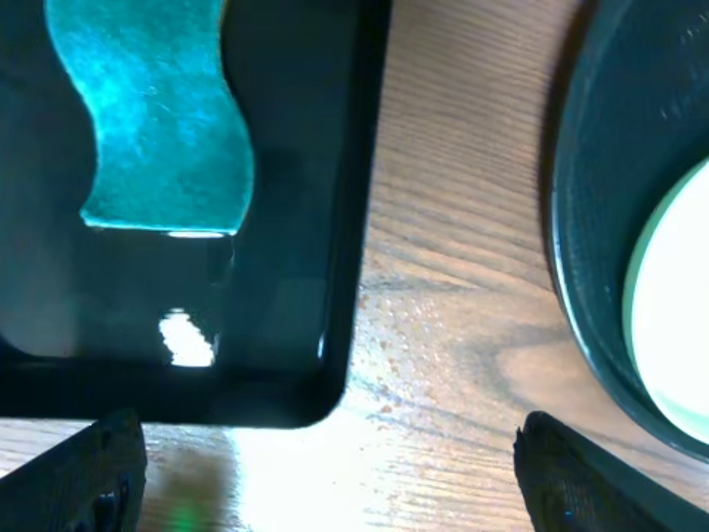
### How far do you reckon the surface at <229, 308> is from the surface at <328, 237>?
6.1 cm

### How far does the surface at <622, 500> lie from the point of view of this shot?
6.5 cm

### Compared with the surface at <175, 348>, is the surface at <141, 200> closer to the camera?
yep

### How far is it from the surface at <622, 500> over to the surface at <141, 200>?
19.4 cm

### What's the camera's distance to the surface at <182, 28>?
19.0 cm

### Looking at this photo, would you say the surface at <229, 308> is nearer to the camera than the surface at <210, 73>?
nope

